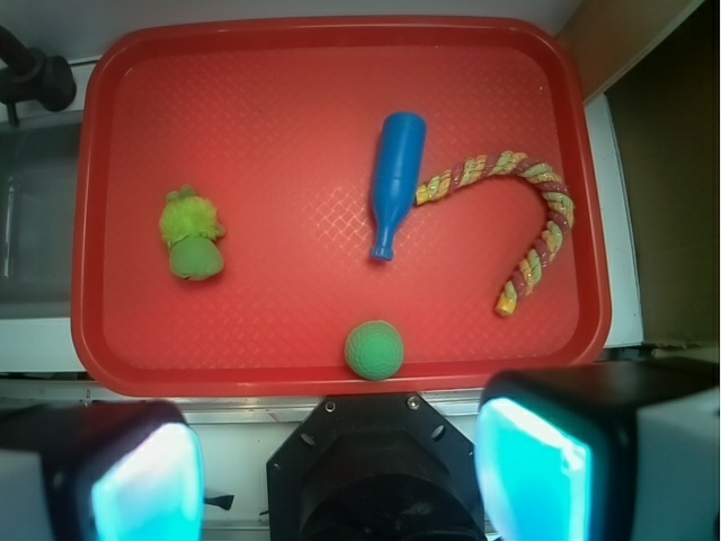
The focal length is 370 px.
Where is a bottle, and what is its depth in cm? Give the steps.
Position in the image: (395, 180)
Opposite edges: (382, 261), (407, 113)
Apparent size = √((407 - 382)² + (261 - 113)²) = 150 px
Real size ≈ 11.0 cm
Distance from the camera = focal length × real size / apparent size = 370 × 11.0 / 150 = 27.1 cm
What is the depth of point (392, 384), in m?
0.27
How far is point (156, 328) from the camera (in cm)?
28.4
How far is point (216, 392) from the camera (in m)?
0.27
